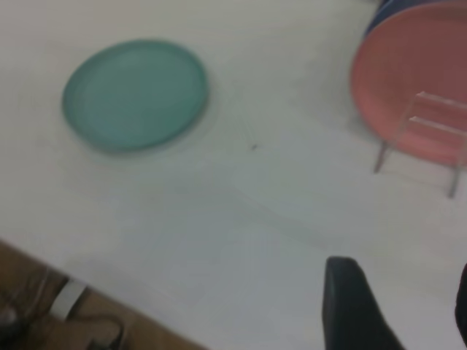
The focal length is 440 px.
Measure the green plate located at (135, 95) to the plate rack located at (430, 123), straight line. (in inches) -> Around 15.4 inches, point to point.
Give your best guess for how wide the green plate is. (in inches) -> Looks like 8.1 inches.
